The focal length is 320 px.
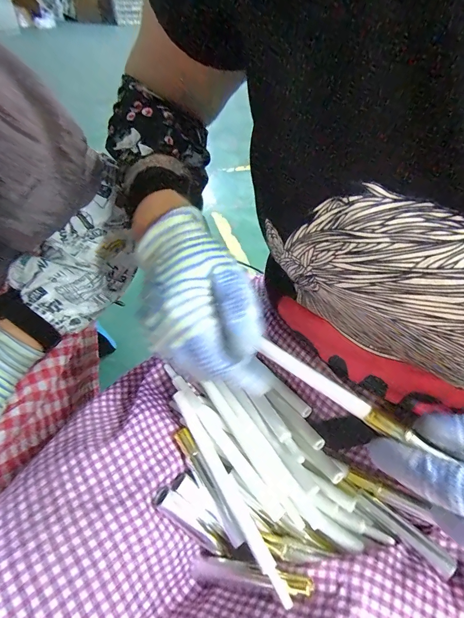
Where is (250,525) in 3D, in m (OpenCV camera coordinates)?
(0.013, 0.149, 0.222)

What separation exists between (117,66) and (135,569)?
0.438 meters

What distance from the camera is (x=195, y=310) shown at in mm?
199

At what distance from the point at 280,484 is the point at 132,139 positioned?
0.294 m

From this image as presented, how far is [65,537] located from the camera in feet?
0.638

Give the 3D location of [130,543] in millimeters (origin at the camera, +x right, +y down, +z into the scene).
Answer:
(-65, 149, 206)

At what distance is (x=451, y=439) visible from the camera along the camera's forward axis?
0.567ft

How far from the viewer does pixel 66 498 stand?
0.209 meters

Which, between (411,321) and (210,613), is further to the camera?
(210,613)

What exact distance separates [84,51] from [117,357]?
653 mm

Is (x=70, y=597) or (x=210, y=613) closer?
(x=70, y=597)

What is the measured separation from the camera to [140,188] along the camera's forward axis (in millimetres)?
271

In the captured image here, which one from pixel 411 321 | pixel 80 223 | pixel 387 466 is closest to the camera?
pixel 411 321

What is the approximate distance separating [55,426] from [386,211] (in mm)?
414

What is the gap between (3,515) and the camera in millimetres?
201

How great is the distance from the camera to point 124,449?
0.233 m

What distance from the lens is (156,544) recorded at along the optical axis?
0.699 feet

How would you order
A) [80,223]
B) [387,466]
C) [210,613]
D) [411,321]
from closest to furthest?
[411,321], [387,466], [210,613], [80,223]

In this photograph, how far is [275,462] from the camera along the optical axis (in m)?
0.244

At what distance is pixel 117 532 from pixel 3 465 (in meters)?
0.176

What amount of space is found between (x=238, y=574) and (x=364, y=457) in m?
0.120

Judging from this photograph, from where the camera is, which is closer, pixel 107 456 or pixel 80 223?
pixel 107 456

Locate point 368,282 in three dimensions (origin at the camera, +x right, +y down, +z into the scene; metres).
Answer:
(0.068, -0.013, 0.161)
